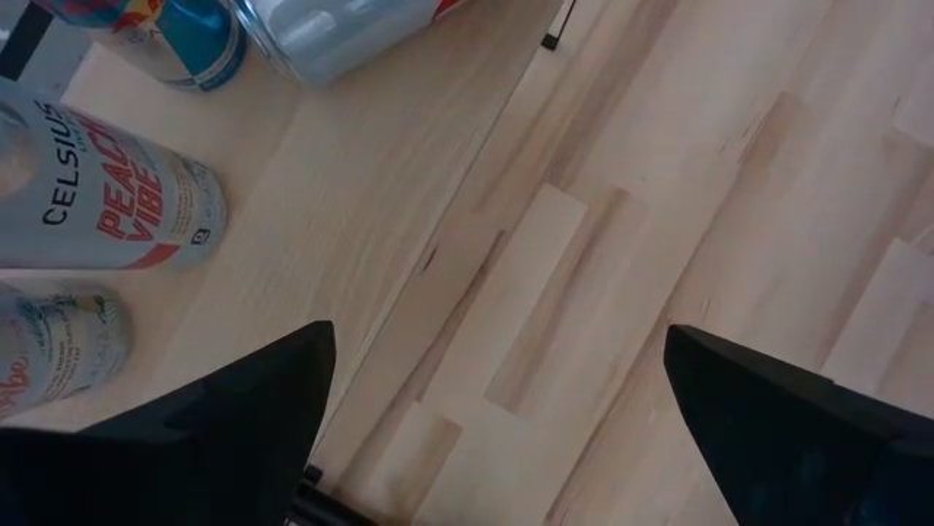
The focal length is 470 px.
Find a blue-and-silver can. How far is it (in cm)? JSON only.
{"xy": [184, 35], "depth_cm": 19.3}
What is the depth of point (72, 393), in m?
0.205
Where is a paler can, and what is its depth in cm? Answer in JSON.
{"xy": [60, 344], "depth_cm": 18.5}
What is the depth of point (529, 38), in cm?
23.6
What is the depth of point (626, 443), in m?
0.384
